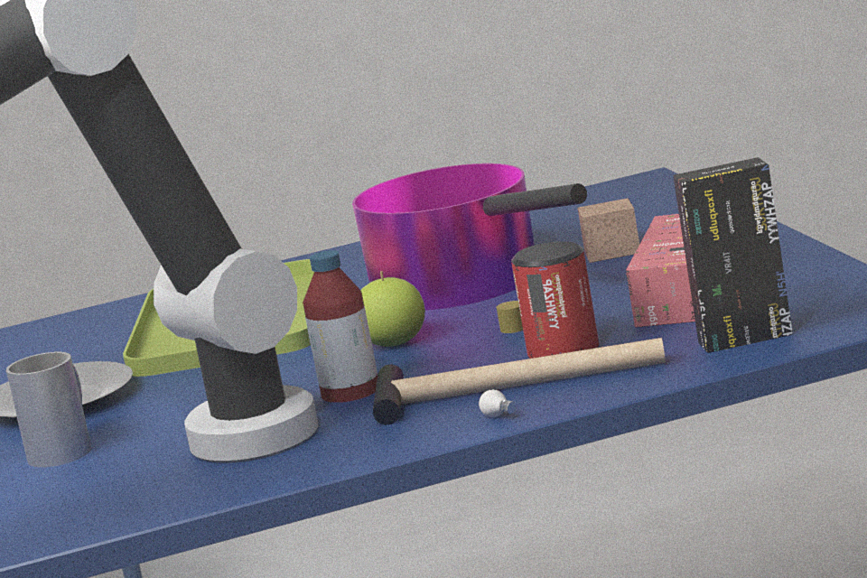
The pot seen at <456, 236> — depth? Give it in meters.
2.71 m
Along the viewing direction, how far away is the can seen at <554, 299>? Give it in meters.
2.45 m
Checking: how far is the cylinder seen at <509, 317> from my camera right now? Give it in meters.
2.59 m
Can you tell how far the box seen at <609, 230> is from the camera? Give it in meters.
2.80 m
